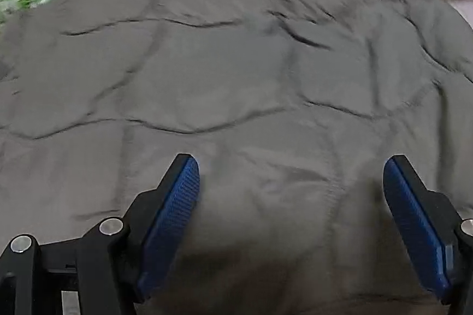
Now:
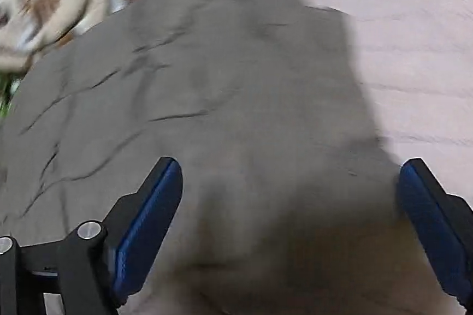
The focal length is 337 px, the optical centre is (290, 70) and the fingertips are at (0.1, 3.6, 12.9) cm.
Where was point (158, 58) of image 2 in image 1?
[304, 32]
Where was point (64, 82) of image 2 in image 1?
[152, 4]
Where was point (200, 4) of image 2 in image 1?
[360, 1]
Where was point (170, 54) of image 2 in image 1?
[325, 36]
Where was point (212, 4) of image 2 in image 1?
[372, 7]
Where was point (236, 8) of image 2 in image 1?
[400, 23]
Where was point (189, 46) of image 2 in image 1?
[349, 38]
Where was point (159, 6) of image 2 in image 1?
out of view
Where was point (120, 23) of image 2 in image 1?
out of view
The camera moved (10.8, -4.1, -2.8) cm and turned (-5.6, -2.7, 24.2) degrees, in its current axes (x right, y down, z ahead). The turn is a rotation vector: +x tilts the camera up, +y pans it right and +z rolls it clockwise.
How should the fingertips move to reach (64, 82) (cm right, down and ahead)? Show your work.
In image 1: (152, 4)
Lens distortion: too large to triangulate
Depth by eye ≈ 26.6 cm
Right of the camera ≈ -21.3 cm
Down from the camera ≈ 1.1 cm
Offset = (right, down, depth) − fingertips = (-21.3, 1.1, 26.6) − (0.1, 3.6, 12.9) = (-21.4, -2.5, 13.7) cm
Between the fingers? no
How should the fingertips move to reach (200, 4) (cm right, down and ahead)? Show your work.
In image 1: (360, 1)
Lens distortion: small
Corrected for the turn = (360, 1) rotated by (5.6, 2.7, -24.2) degrees = (336, -61)
Shift in x = 336 − 200 = 136 px
Pixels from centre = 336 − 290 = 46 px
Depth = (focal length × move right − pixels from centre × move ahead) ÷ shift = (337 × 10.8 − 46 × (-2.8)) ÷ 136 = (3639.6 − (-128.8)) ÷ 136 = 3768.4 ÷ 136 = 27.7 cm
Right of the camera ≈ -7.7 cm
Down from the camera ≈ -5.6 cm
Offset = (right, down, depth) − fingertips = (-7.7, -5.6, 27.7) − (0.1, 3.6, 12.9) = (-7.8, -9.2, 14.8) cm
Between the fingers? no
